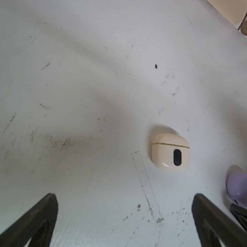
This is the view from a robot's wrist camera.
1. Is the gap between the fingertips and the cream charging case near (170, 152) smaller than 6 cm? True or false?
false
